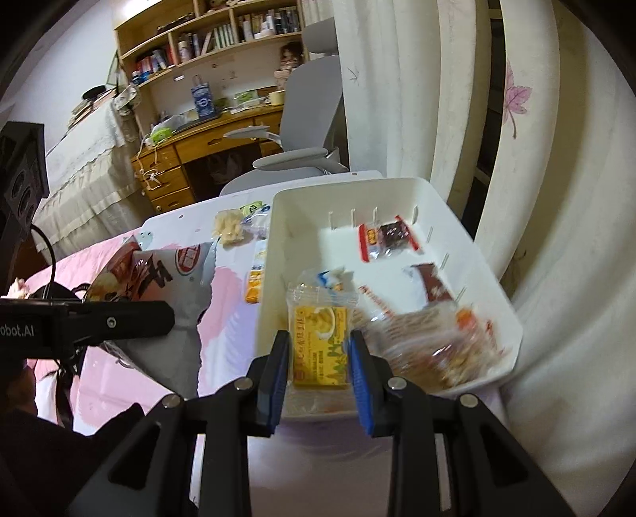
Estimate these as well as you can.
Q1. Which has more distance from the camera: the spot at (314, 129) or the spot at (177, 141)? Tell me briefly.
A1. The spot at (177, 141).

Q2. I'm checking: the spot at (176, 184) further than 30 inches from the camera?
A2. Yes.

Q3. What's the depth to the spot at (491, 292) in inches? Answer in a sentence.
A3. The spot at (491, 292) sits about 8 inches away.

